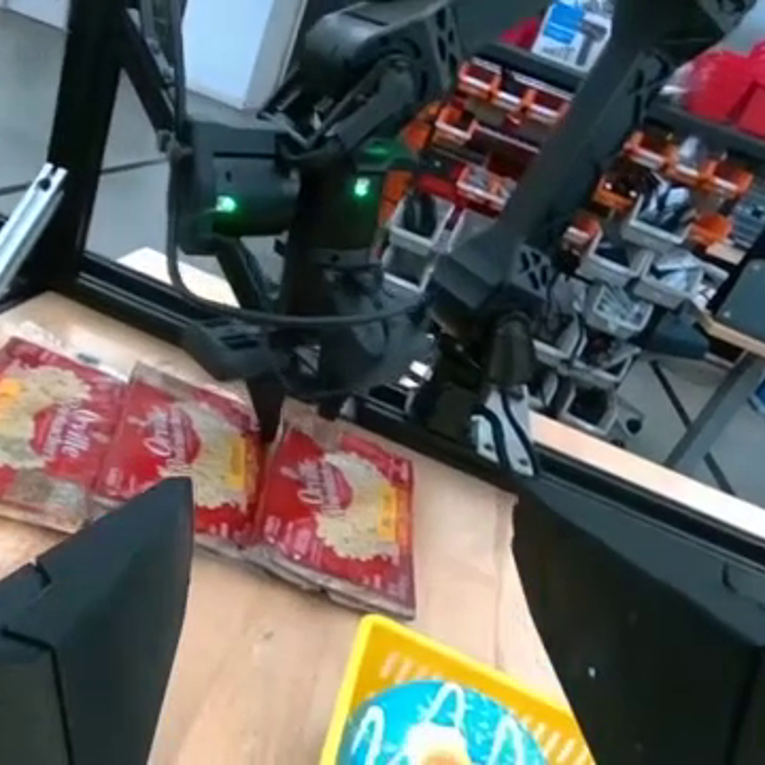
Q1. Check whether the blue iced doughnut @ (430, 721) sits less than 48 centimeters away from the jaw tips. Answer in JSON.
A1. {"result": true}

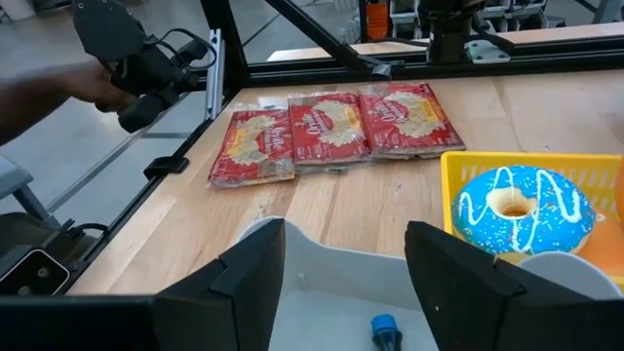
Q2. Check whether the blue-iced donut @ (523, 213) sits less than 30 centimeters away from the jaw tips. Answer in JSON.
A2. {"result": true}

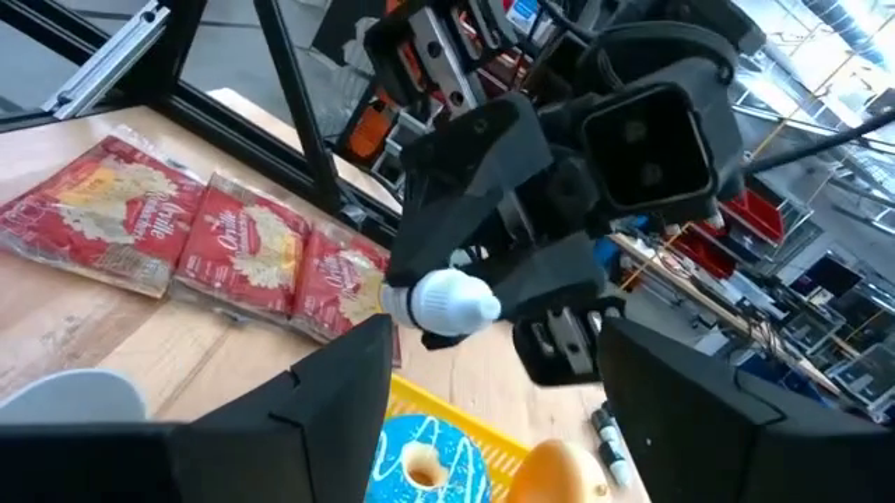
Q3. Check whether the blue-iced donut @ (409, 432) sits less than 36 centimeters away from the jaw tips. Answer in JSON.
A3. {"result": true}

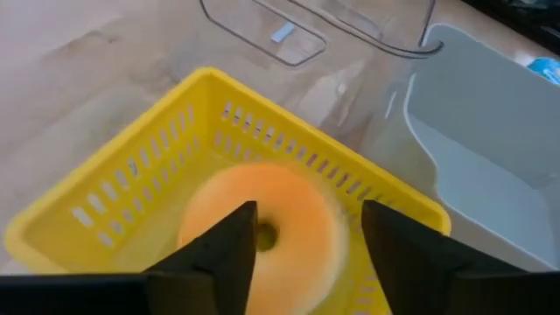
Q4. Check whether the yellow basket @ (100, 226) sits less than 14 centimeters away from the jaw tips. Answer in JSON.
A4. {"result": true}

